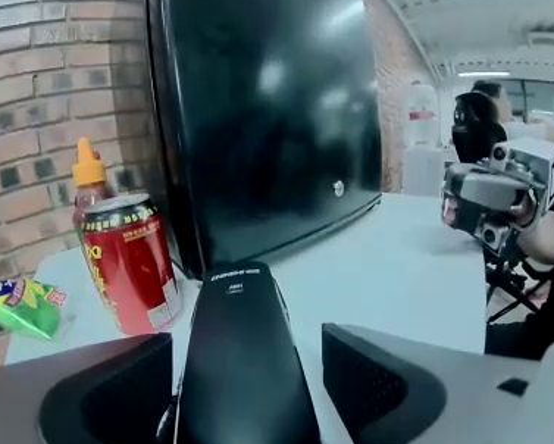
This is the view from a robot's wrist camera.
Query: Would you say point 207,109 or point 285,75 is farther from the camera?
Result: Point 285,75.
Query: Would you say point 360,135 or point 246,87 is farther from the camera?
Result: Point 360,135.
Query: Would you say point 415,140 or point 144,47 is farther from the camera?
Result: Point 415,140.
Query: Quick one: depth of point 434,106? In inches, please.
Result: Around 53.4in.
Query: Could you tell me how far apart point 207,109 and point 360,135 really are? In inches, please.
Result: Around 10.5in.
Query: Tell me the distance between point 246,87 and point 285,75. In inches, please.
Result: Around 2.3in.
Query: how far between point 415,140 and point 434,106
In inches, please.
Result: Around 11.3in.
